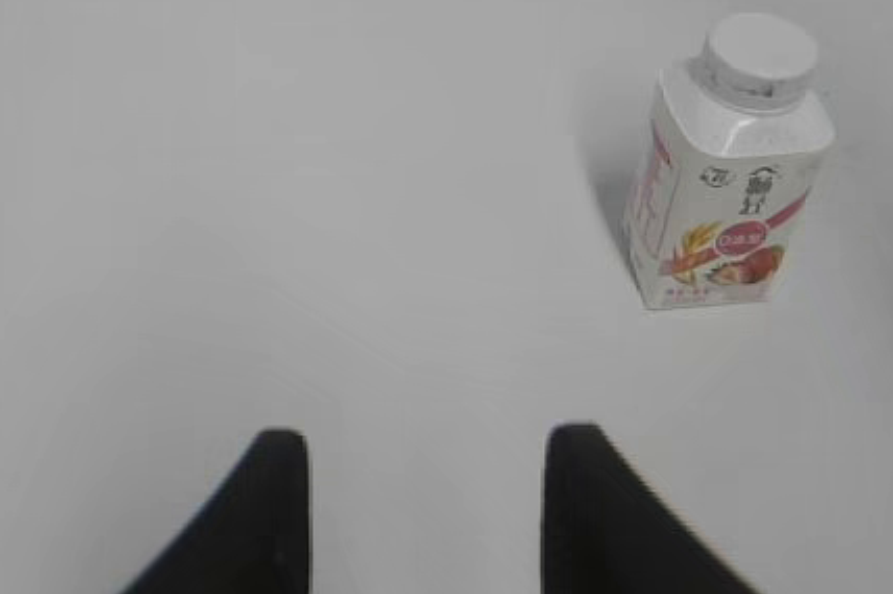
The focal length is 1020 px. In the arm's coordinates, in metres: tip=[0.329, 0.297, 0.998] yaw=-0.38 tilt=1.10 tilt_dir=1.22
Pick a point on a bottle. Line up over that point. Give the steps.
Bottle: at (722, 196)
Where the gripper would land: below the image
Gap right in the image ~ 0.101 m
Gap up in the image ~ 0.194 m
Image right, in the arm's axes = (cos(yaw), sin(yaw)) = (cos(-0.38), sin(-0.38)) = (0.929, -0.371)
Image up, in the arm's axes = (-sin(yaw), cos(yaw)) = (0.371, 0.929)
Move = gap right * image right + gap up * image up = 0.101 * (0.929, -0.371) + 0.194 * (0.371, 0.929) = (0.166, 0.143) m
Target = tip + move = (0.329, 0.297) + (0.166, 0.143) = (0.495, 0.440) m
Length of the move = sqrt(0.166**2 + 0.143**2) = 0.219 m
Lined up already (within 0.02 m)? 0.219 >= 0.02, so no
